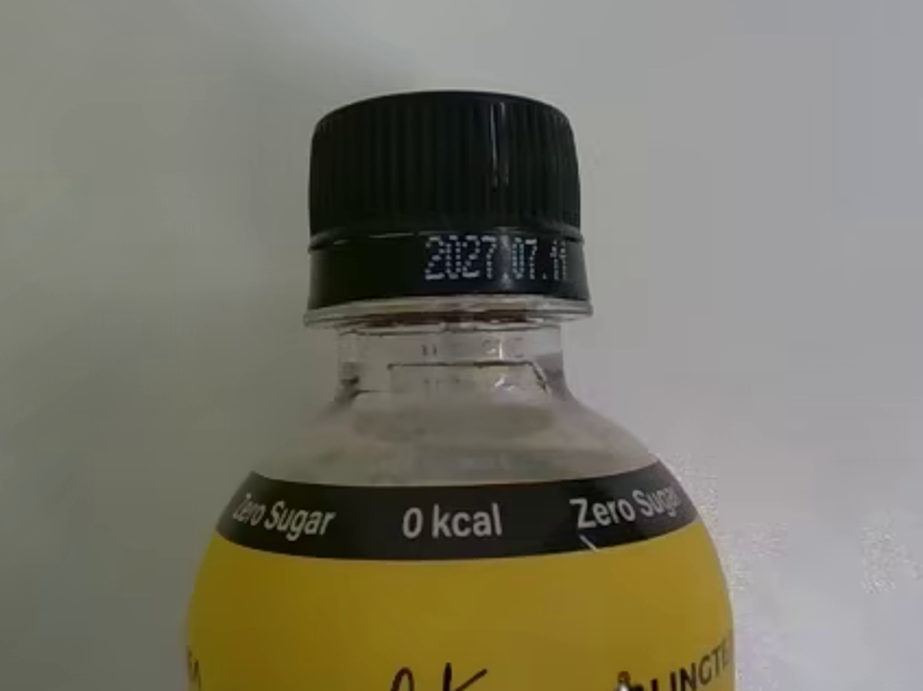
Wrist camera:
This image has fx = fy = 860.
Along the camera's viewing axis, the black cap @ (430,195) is 5.1 in out.
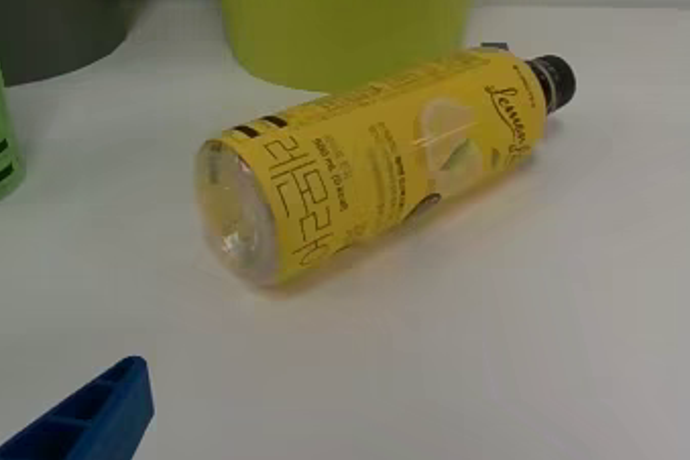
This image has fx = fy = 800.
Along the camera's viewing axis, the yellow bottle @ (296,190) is 11.6 in out.
